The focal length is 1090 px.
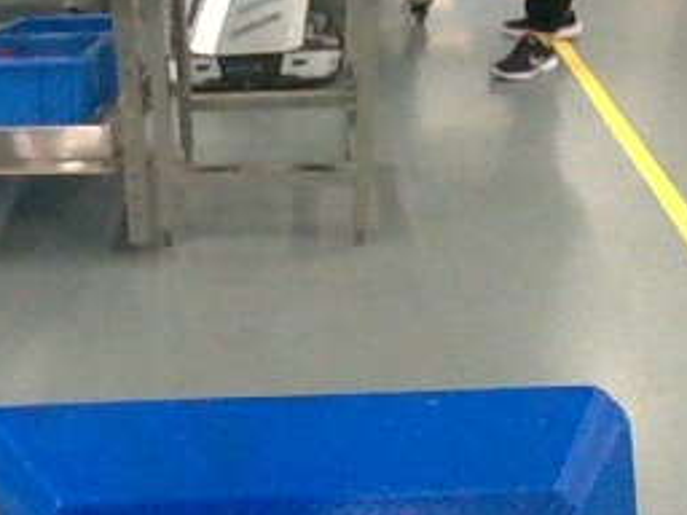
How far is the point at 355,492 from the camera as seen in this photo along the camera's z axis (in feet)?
0.220

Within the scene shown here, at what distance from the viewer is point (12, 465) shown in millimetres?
64

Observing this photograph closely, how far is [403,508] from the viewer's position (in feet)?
0.221

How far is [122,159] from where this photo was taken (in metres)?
2.397

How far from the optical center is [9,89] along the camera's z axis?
7.354 feet

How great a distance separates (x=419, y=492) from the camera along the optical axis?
67mm

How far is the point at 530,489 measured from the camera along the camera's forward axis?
0.223 ft
